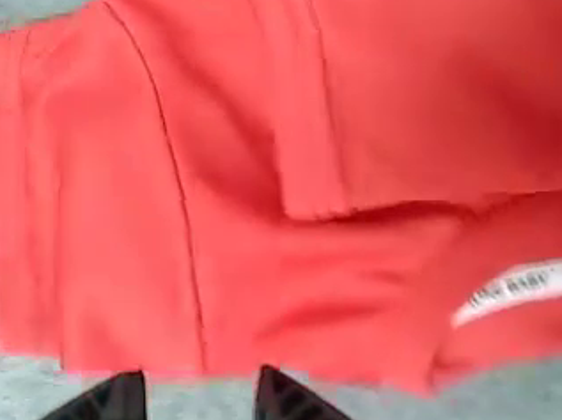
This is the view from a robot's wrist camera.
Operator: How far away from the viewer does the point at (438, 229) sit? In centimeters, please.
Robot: Around 24.5 cm.
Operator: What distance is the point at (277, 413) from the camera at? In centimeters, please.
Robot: Around 11.9 cm.
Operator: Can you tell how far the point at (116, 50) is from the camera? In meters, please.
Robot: Around 0.245 m.
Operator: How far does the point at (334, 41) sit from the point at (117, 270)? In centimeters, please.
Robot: Around 9.6 cm.
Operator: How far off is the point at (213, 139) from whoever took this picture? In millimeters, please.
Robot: Around 240 mm.
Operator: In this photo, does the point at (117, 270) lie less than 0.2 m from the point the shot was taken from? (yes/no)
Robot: No.
